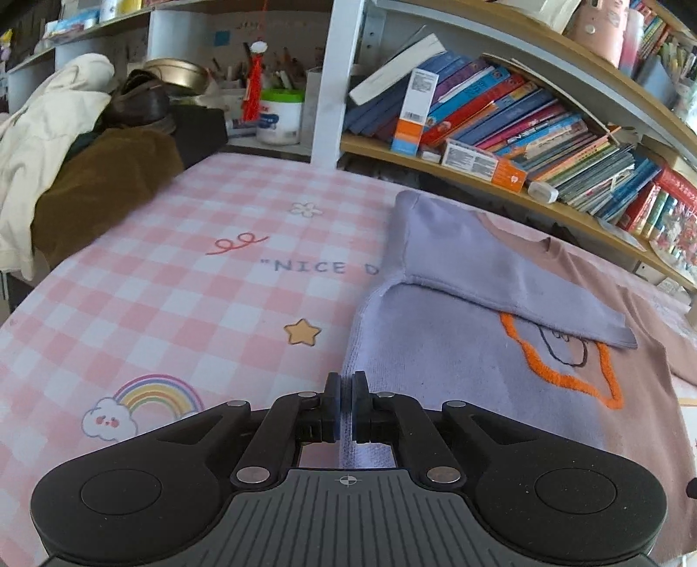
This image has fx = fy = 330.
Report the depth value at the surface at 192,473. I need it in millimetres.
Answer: 56 mm
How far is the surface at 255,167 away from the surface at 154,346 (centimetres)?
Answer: 34.6 cm
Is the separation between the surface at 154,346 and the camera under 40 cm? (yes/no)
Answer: yes
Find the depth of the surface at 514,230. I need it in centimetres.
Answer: 43.0 cm
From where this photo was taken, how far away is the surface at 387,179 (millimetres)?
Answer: 547 mm
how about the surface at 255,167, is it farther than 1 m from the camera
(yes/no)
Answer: no
